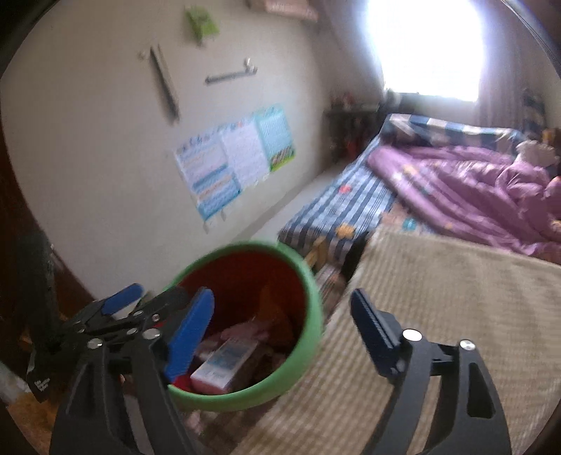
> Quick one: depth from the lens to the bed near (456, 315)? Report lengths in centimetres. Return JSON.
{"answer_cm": 19.2}
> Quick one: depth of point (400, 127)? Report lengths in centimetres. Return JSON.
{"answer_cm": 127.6}
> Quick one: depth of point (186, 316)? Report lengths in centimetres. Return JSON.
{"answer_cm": 9.6}
